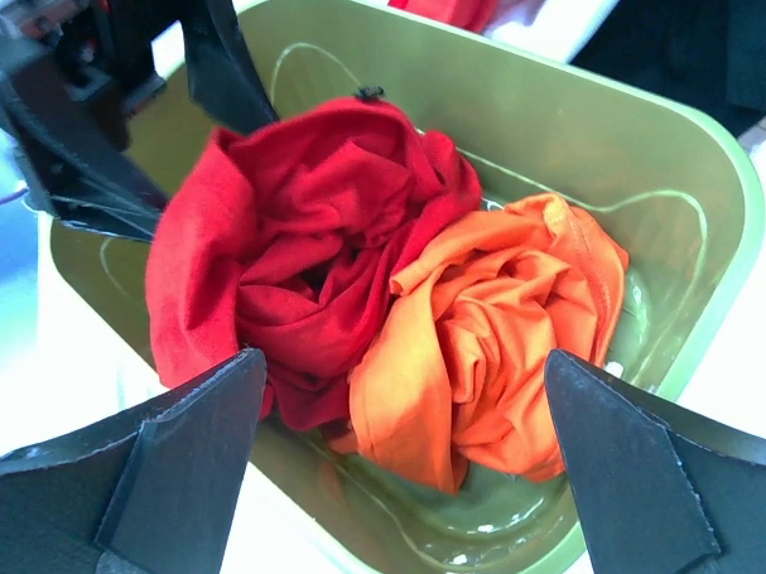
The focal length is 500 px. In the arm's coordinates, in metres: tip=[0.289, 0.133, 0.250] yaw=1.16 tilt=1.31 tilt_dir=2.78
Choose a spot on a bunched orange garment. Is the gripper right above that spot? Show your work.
Bunched orange garment: pixel (505, 318)
Where the gripper would land: (456, 442)
Gap right in the image ≈ 0.035 m
Gap up in the image ≈ 0.068 m
Image right, in the arm's axes = (cos(yaw), sin(yaw)) = (cos(1.16), sin(1.16)) = (0.399, 0.917)
Image up, in the arm's axes = (-sin(yaw), cos(yaw)) = (-0.917, 0.399)
Move = gap right × image right + gap up × image up = 0.035 × (0.399, 0.917) + 0.068 × (-0.917, 0.399) = (-0.048, 0.059) m
Goal = tip + move = (0.289, 0.133) + (-0.048, 0.059) = (0.241, 0.192) m
Distance to move = √((-0.048)² + 0.059²) = 0.076 m
Lined up (within 0.02 m)? 0.076 ≥ 0.02, so no
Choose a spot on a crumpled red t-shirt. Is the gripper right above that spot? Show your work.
Crumpled red t-shirt: pixel (292, 231)
Where the gripper would land: (456, 442)
Gap right in the image ≈ -0.076 m
Gap up in the image ≈ 0.102 m
Image right, in the arm's axes = (cos(yaw), sin(yaw)) = (cos(1.16), sin(1.16)) = (0.399, 0.917)
Image up, in the arm's axes = (-sin(yaw), cos(yaw)) = (-0.917, 0.399)
Move = gap right × image right + gap up × image up = -0.076 × (0.399, 0.917) + 0.102 × (-0.917, 0.399) = (-0.124, -0.029) m
Goal = tip + move = (0.289, 0.133) + (-0.124, -0.029) = (0.165, 0.104) m
Distance to move = √((-0.124)² + (-0.029)²) = 0.127 m
Lined up (within 0.02 m)? 0.127 ≥ 0.02, so no
